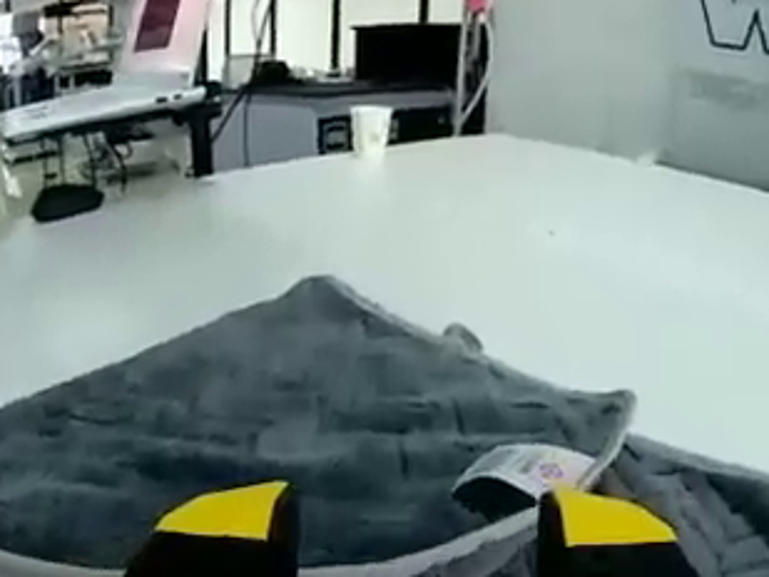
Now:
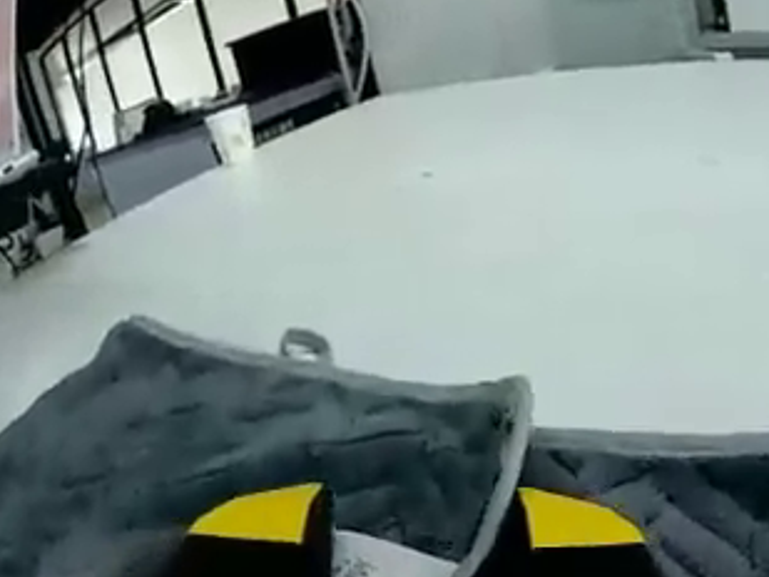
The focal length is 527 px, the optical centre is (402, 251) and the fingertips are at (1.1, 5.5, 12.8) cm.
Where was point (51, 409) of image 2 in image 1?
[243, 325]
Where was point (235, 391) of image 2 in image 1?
[415, 355]
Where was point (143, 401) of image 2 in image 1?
[337, 341]
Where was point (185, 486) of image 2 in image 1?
[394, 408]
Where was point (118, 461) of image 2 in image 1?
[327, 379]
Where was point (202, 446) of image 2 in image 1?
[395, 385]
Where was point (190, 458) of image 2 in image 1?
[384, 391]
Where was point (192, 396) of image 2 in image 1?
[381, 349]
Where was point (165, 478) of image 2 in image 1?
[376, 399]
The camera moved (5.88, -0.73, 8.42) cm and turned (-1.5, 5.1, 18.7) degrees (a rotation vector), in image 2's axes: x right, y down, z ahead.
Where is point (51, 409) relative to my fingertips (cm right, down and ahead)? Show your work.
In image 1: (243, 325)
Lens distortion: too large to triangulate
Estimated depth: about 19.2 cm
Right of the camera: about -16.0 cm
Down from the camera: about 7.2 cm
From the fingertips = (right, down, depth) - fingertips = (-16.0, 7.2, 19.2) - (1.1, 5.5, 12.8) = (-17.1, 1.7, 6.4) cm
Between the fingers? no
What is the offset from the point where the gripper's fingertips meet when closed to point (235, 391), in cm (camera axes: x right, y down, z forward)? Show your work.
In image 1: (415, 355)
Lens distortion: small
Corrected for the turn = (415, 355) rotated by (1.5, -5.1, -18.7) degrees = (399, 339)
Disparity in x = 399 - 235 = 164 px
Pixels from centre = 399 - 402 = -3 px
Depth = (focal length * move right - pixels from centre * move ahead) / disparity = (527 * 5.88 - (-3) * 8.42) / 164 = (3098.76 - (-25.26)) / 164 = 3124.02 / 164 = 19.0 cm
Right of the camera: about -6.5 cm
Down from the camera: about 5.4 cm
From the fingertips = (right, down, depth) - fingertips = (-6.5, 5.4, 19.0) - (1.1, 5.5, 12.8) = (-7.6, -0.1, 6.2) cm
Between the fingers? no
